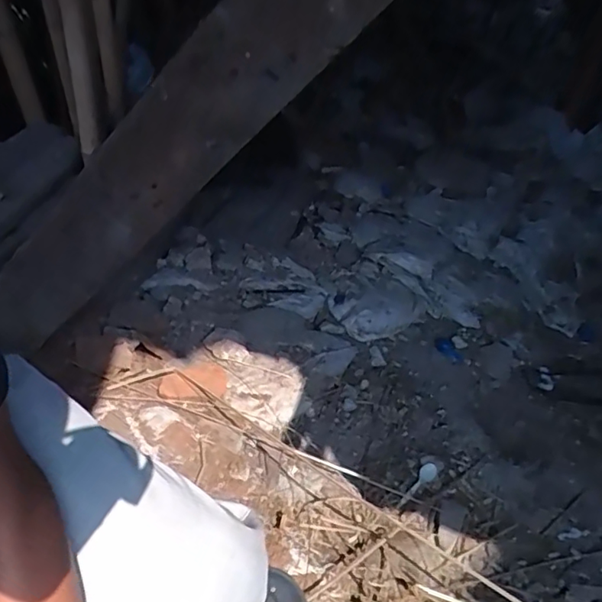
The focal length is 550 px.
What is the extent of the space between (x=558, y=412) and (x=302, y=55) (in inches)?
51.61

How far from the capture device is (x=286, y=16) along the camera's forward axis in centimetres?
85.6

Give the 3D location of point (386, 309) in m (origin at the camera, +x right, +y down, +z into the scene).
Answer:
(0.278, 0.028, 1.769)

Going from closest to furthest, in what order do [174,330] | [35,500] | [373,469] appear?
[35,500] < [373,469] < [174,330]

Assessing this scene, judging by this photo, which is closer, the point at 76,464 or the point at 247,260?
the point at 76,464

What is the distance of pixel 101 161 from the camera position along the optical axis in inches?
40.38

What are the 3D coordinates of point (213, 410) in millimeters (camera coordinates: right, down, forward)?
(-208, 260, 1298)

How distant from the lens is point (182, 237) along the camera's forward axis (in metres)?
1.933

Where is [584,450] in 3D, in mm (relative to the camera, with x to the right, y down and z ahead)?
(789, 416, 1523)

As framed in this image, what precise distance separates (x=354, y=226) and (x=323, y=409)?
88.5cm

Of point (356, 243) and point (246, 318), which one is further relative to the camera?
point (356, 243)

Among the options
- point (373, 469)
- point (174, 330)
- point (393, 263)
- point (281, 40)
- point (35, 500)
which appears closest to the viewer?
point (35, 500)

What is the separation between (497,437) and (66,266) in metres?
1.153

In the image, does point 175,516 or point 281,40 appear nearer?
point 175,516

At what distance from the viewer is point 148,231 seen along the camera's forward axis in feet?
3.411

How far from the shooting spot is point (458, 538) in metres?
1.231

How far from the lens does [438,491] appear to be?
132.2 cm

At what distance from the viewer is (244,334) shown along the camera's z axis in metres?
1.544

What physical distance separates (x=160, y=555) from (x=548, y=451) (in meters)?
1.385

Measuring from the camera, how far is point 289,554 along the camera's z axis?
1.074 meters

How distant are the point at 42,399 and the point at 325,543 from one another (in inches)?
35.79

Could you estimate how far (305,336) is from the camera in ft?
5.245

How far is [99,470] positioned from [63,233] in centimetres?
84.2
